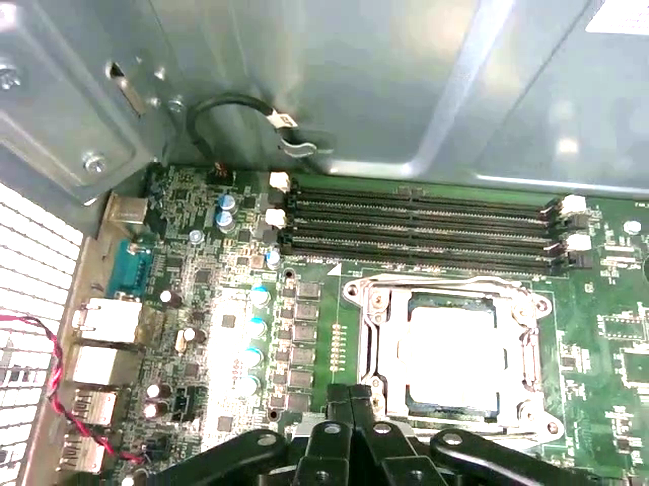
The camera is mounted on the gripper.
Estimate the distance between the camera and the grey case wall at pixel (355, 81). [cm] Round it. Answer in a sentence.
By my estimate, the grey case wall at pixel (355, 81) is 16 centimeters from the camera.

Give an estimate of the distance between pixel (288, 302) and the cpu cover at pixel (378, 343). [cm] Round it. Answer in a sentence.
The vector from pixel (288, 302) to the cpu cover at pixel (378, 343) has a length of 5 centimeters.

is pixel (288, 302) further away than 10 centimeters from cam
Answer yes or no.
Yes.

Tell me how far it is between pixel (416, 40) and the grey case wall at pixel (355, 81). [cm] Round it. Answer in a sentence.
Between pixel (416, 40) and the grey case wall at pixel (355, 81), the distance is 3 centimeters.

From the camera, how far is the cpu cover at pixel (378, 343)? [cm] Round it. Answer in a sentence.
Relative to the camera, the cpu cover at pixel (378, 343) sits at a depth of 19 centimeters.

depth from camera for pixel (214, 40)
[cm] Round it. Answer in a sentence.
The camera depth at pixel (214, 40) is 14 centimeters.

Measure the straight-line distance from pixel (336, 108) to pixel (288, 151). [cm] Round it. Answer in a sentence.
The Euclidean distance from pixel (336, 108) to pixel (288, 151) measures 4 centimeters.

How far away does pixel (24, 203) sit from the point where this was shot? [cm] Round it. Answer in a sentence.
Seen from the camera, pixel (24, 203) lies at a depth of 13 centimeters.

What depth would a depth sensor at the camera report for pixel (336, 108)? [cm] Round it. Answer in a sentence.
Pixel (336, 108) lies at roughly 17 centimeters from the camera.

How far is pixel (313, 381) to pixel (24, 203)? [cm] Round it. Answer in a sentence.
The real-world distance between pixel (313, 381) and pixel (24, 203) is approximately 13 centimeters.

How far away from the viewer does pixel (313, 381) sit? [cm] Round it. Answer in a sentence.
From the lens, pixel (313, 381) is about 19 centimeters away.

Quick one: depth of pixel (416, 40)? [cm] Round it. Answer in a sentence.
In camera coordinates, pixel (416, 40) has a depth of 13 centimeters.

